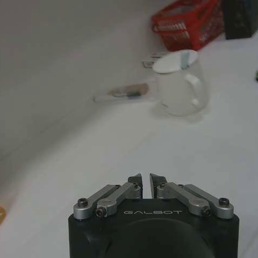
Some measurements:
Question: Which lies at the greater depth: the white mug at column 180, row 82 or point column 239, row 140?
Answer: white mug at column 180, row 82

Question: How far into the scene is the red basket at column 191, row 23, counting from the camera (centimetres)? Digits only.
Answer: 56

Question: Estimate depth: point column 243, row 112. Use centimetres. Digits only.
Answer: 34

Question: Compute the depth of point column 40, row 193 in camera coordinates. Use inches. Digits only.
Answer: 15

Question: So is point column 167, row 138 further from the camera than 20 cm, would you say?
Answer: yep

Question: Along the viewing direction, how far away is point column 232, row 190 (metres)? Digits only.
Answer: 0.24

